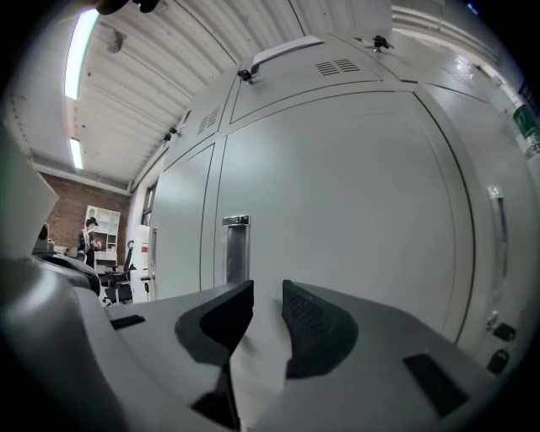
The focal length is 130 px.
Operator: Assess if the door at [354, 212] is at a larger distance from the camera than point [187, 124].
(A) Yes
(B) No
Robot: (B)
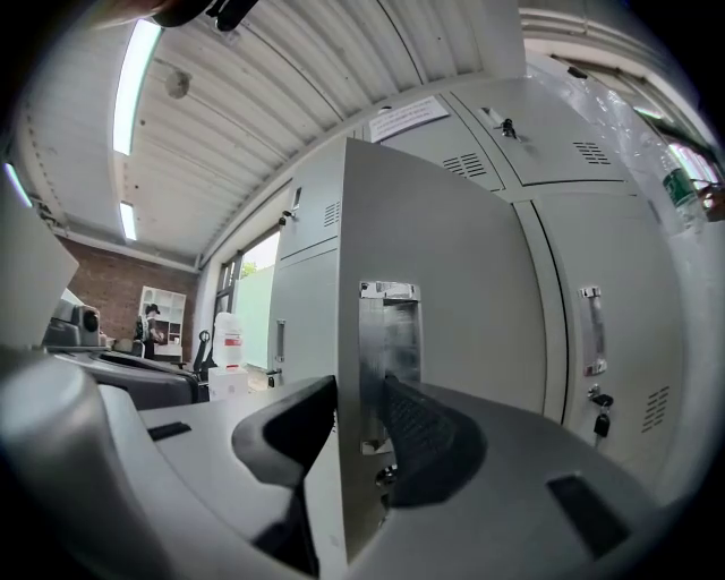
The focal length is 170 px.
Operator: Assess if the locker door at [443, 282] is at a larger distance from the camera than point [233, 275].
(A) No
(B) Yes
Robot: (A)
